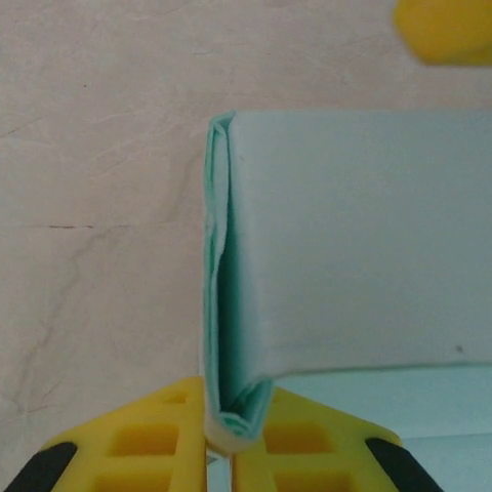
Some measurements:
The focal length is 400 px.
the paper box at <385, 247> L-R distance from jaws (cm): right by 1.9
